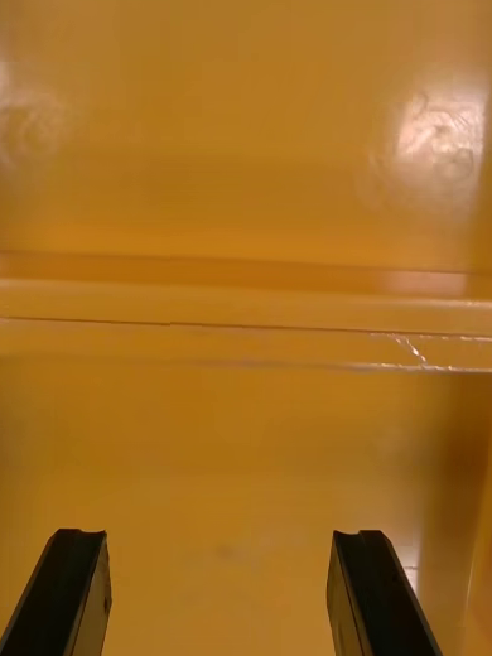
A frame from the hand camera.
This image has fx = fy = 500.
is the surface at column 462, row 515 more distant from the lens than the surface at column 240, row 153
Yes.
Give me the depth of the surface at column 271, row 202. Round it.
10 inches.
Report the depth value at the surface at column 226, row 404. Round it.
11 inches.
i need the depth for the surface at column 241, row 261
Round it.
10 inches.
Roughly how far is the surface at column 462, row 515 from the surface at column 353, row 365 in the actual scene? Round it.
6 inches.
